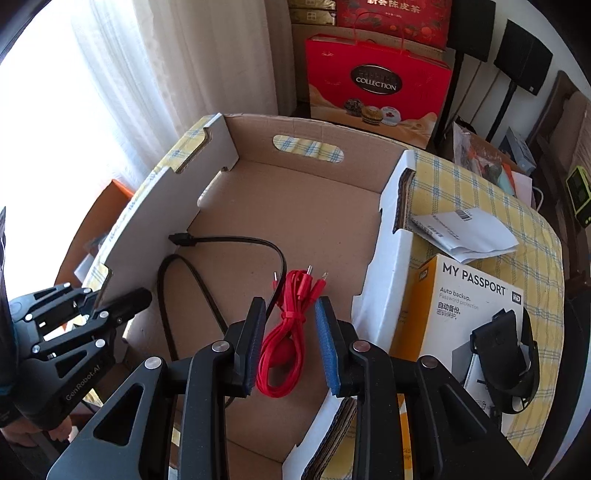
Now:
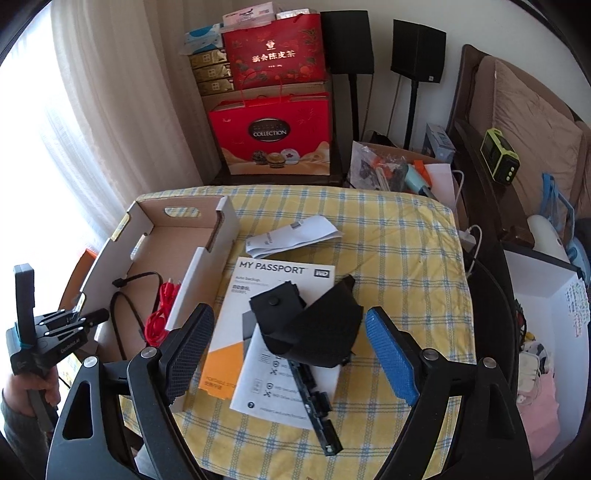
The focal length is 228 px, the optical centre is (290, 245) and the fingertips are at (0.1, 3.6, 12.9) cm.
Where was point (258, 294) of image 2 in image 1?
[481, 325]
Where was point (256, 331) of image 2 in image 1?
[471, 375]
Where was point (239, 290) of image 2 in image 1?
[447, 312]
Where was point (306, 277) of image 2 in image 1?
[507, 301]
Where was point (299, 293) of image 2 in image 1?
[515, 329]
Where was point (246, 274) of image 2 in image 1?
[453, 286]
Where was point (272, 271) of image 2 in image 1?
[480, 287]
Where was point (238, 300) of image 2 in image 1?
[446, 328]
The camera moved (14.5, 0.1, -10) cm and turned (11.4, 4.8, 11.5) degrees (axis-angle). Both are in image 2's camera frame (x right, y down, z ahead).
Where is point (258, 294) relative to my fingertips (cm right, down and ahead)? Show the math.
Match in image 1: (481, 325)
Lens distortion: too large to triangulate
Estimated depth: about 19.5 cm
Right of the camera = (x - centre x) * depth / focal length = (258 - 290) * 19.5 / 228 = -2.7 cm
Down from the camera = (y - centre y) * depth / focal length = (294 - 245) * 19.5 / 228 = 4.2 cm
Offset = (right, down, depth) - fingertips = (-2.7, 4.2, 19.5) - (0.1, 3.6, 12.9) = (-2.8, 0.6, 6.6) cm
Would closing now pinch that exact spot? no
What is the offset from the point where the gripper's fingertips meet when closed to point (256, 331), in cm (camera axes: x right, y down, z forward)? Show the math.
Match in image 1: (471, 375)
Lens distortion: too large to triangulate
Estimated depth: about 18.0 cm
Right of the camera: about -2.8 cm
Down from the camera: about 7.2 cm
Offset = (right, down, depth) - fingertips = (-2.8, 7.2, 18.0) - (0.1, 3.6, 12.9) = (-2.9, 3.6, 5.1) cm
Would closing now pinch that exact spot? no
